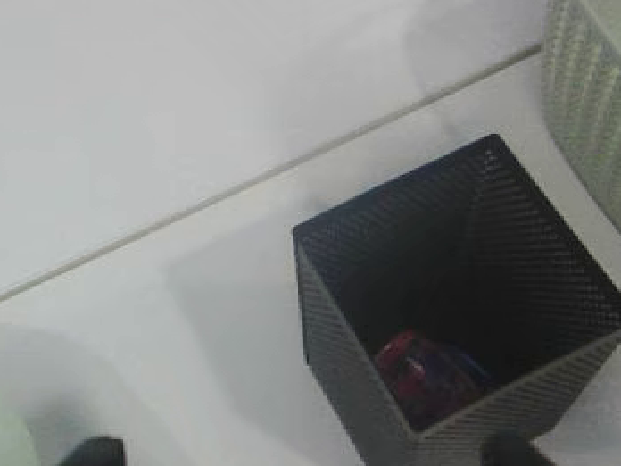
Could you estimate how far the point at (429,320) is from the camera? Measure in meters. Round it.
0.33 meters from the camera.

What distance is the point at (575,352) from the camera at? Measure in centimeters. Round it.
Depth: 23 centimeters.

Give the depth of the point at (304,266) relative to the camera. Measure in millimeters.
I'd estimate 253 millimeters.

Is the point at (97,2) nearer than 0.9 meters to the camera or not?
Yes.

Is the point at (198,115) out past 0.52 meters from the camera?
No.

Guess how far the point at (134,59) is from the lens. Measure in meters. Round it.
0.42 meters from the camera.

